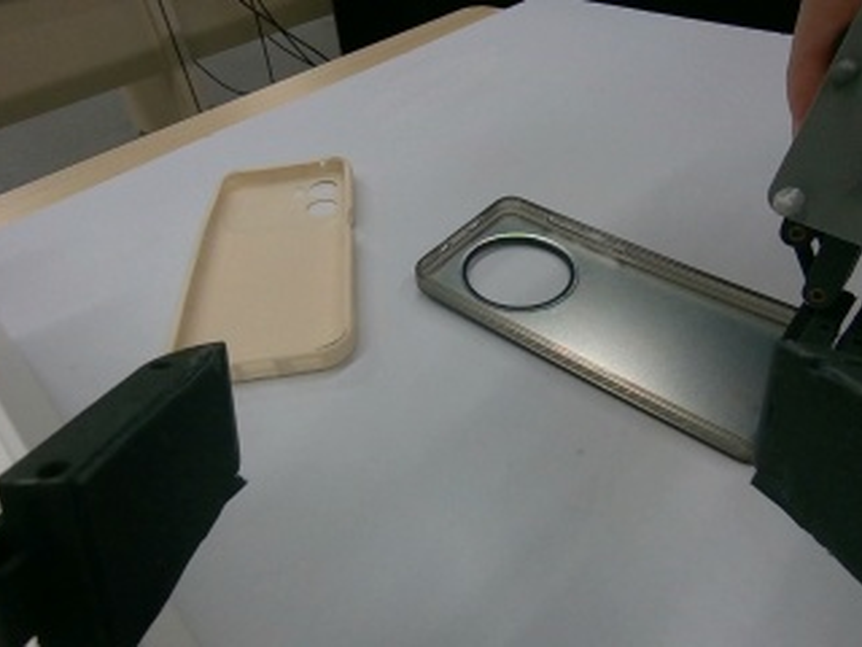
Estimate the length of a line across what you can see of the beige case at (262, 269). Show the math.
Real size ~ 8.4 cm
Edge pixels: (191, 271), (352, 268)
Size in pixels = sqrt((352 - 191)**2 + (271 - 268)**2) = 161 px
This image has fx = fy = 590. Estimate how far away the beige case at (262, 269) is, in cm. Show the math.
Distance = focal length * real size / size in pixels = 590 * 8.4 / 161 = 30.8 cm
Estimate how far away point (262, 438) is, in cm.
22.1
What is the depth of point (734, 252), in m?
0.285
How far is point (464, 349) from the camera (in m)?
0.250
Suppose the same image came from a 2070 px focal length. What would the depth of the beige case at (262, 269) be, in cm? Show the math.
Distance = focal length * real size / size in pixels = 2070 * 8.4 / 161 = 108.0 cm
